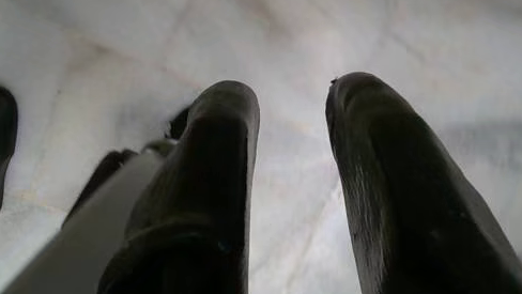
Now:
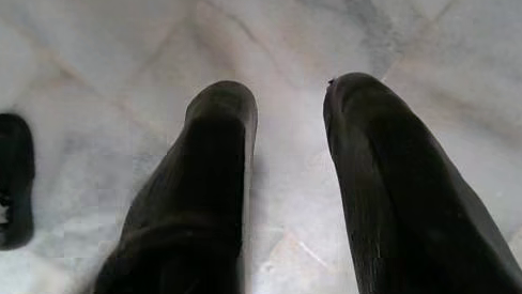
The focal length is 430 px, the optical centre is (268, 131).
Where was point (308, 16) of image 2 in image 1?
out of view
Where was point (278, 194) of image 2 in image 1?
hidden
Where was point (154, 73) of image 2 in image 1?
[188, 28]
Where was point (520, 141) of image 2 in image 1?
out of view
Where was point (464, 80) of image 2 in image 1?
out of view
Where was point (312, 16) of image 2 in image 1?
out of view
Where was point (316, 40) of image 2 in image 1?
out of view
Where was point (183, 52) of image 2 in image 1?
[212, 2]
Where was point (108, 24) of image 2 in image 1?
out of view
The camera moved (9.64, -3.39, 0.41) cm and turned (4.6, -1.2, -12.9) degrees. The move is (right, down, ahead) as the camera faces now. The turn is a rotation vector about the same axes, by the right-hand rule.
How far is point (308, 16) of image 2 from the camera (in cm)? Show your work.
Same point in image 1: out of view, so can't triangulate
Depth by eye: about 65.6 cm
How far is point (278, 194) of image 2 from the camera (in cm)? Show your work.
Same point in image 1: hidden, so can't triangulate
Depth by eye: about 65.6 cm
